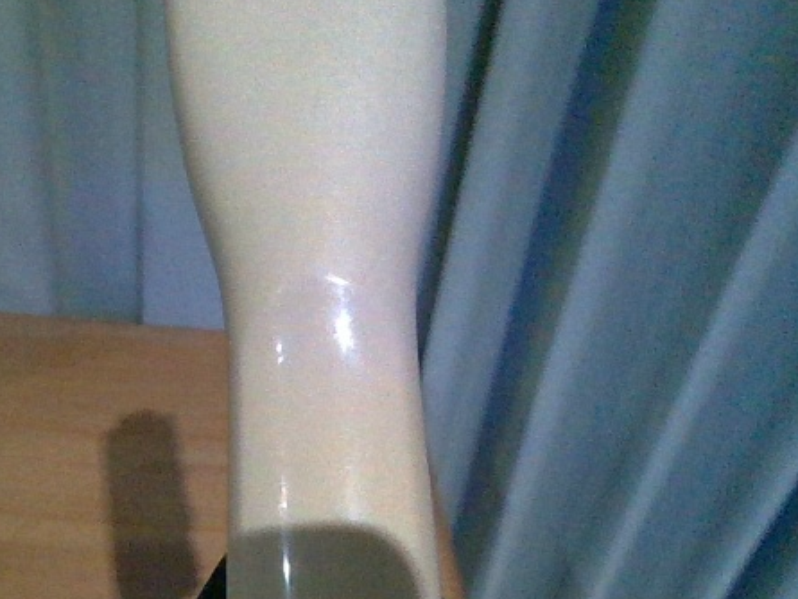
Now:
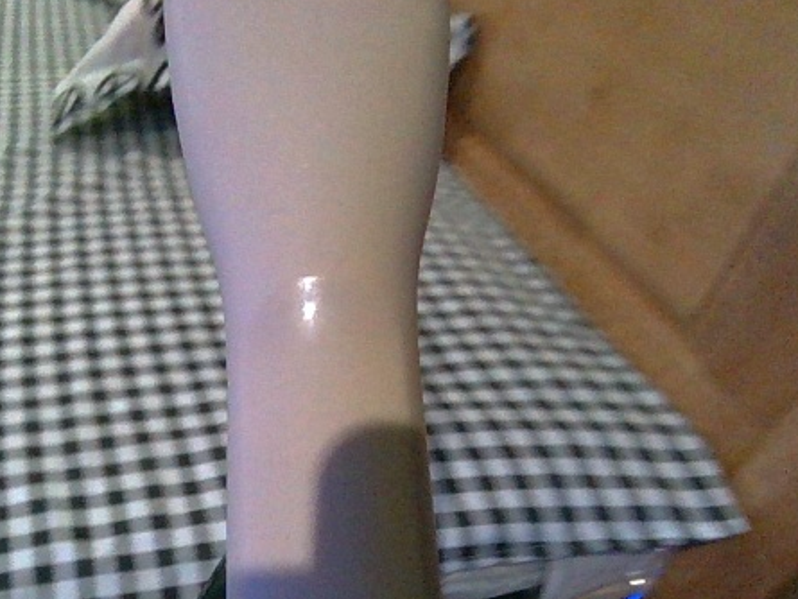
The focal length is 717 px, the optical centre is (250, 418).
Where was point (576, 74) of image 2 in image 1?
hidden
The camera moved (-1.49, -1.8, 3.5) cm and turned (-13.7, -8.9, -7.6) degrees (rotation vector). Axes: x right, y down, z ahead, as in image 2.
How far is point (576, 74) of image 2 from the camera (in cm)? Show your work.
In image 1: hidden, so can't triangulate
Estimated depth ≈ 56.9 cm
